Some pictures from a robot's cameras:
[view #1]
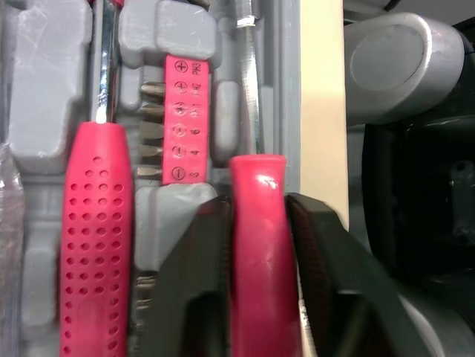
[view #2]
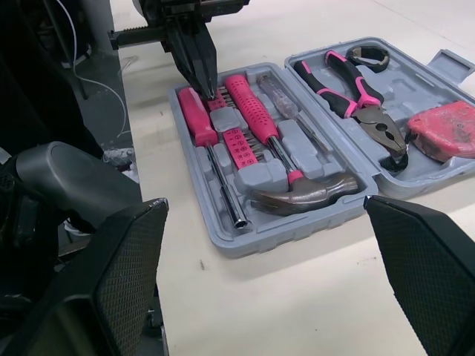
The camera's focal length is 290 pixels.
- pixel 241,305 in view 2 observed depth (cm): 17
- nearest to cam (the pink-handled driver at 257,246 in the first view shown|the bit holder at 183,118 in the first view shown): pink-handled driver
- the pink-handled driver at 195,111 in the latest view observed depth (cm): 27
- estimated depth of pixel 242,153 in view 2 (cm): 23
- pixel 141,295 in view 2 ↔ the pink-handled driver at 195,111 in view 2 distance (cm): 22
